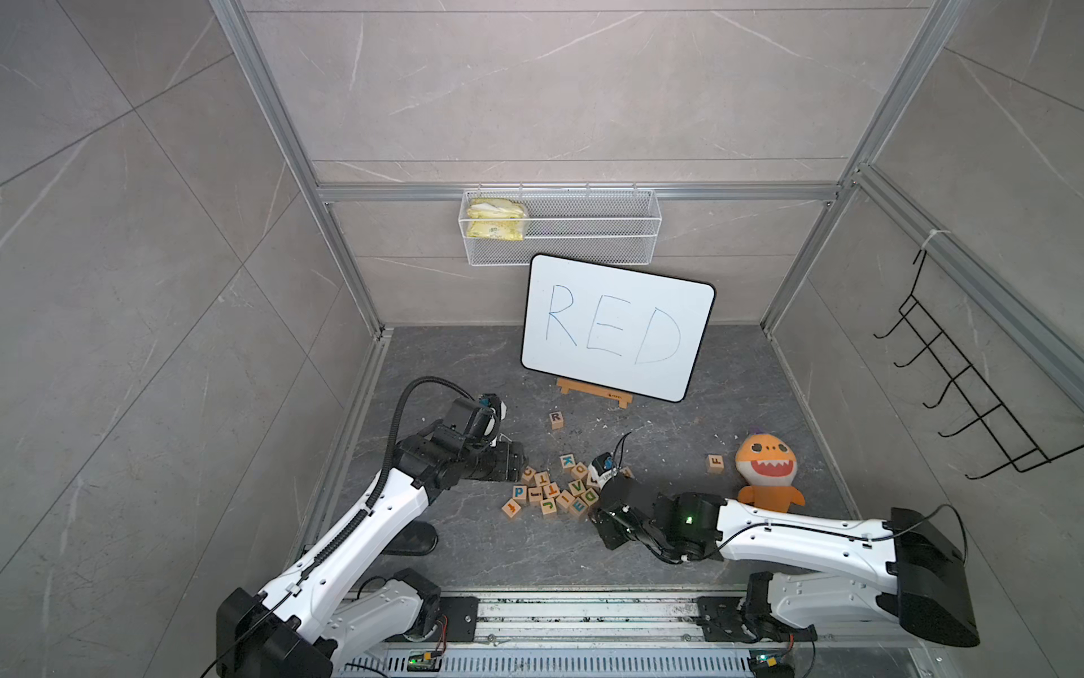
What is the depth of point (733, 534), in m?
0.502
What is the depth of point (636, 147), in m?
0.872
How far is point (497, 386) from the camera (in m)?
1.099
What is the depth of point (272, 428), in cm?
82.1
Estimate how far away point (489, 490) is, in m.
0.915
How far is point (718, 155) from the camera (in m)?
0.892
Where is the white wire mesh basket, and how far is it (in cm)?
(505, 226), 88.8 cm
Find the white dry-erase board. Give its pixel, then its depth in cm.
(589, 322), 98.1 cm
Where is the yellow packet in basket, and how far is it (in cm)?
(496, 220), 88.8 cm
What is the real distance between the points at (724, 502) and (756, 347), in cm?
76.8
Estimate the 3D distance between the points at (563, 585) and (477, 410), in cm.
43.3
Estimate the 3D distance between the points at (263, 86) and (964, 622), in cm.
127.2
